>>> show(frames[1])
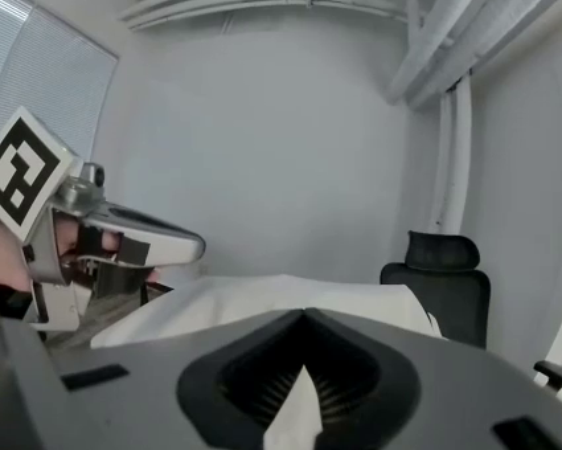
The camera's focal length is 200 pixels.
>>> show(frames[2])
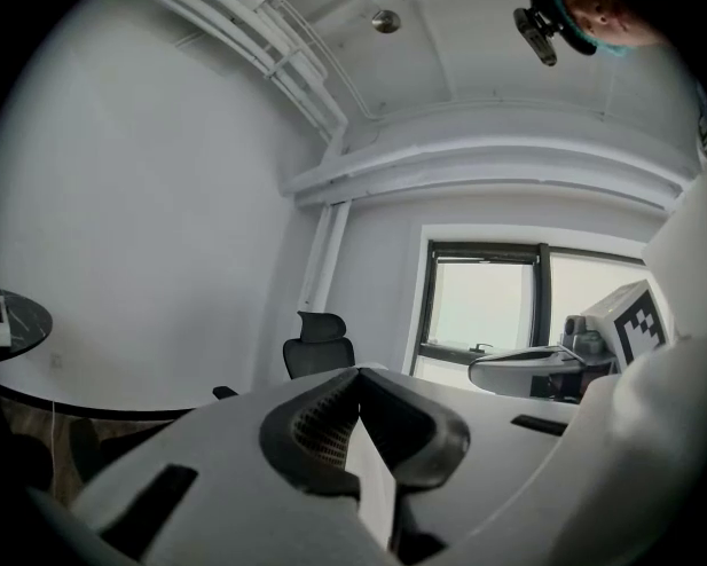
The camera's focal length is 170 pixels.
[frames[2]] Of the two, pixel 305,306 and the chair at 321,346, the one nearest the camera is the chair at 321,346.
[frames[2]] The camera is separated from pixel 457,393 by 0.07 meters.
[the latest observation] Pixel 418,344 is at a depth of 1.29 meters.
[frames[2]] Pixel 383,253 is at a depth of 1.33 meters.
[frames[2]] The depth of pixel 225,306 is 1.15 meters.
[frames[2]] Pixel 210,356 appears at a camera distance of 1.05 meters.
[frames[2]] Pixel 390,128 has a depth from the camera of 1.41 meters.
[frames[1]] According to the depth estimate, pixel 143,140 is 1.78 meters from the camera.
